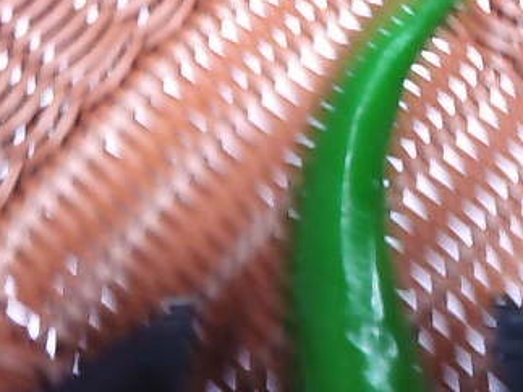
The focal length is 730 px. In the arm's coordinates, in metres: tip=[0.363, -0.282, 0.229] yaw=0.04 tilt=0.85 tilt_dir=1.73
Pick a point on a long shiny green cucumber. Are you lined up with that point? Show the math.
Long shiny green cucumber: at (357, 332)
Where the gripper would land, going straight down: (351, 336)
Error right in the image: about 0.001 m
Error up in the image: about 0.000 m
Image right, in the arm's axes = (cos(yaw), sin(yaw)) = (cos(0.04), sin(0.04)) = (0.999, 0.040)
Image up, in the arm's axes = (-sin(yaw), cos(yaw)) = (-0.040, 0.999)
Move = error right * image right + error up * image up = 0.001 * (0.999, 0.040) + 0.000 * (-0.040, 0.999) = (0.001, 0.000) m
New position = tip + move = (0.363, -0.282) + (0.001, 0.000) = (0.364, -0.282) m
Length of the move = sqrt(0.001^2 + 0.000^2) = 0.001 m
Lined up (within 0.02 m)? 0.001 < 0.02, so yes
